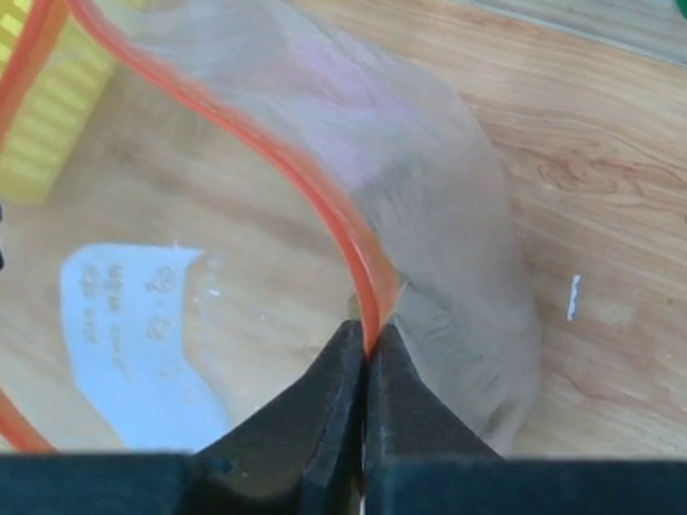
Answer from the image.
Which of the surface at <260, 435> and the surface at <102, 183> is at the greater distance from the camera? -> The surface at <102, 183>
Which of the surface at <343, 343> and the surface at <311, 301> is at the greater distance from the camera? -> The surface at <311, 301>
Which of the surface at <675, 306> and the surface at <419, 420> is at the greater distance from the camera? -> The surface at <675, 306>
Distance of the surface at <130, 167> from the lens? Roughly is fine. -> 19 in
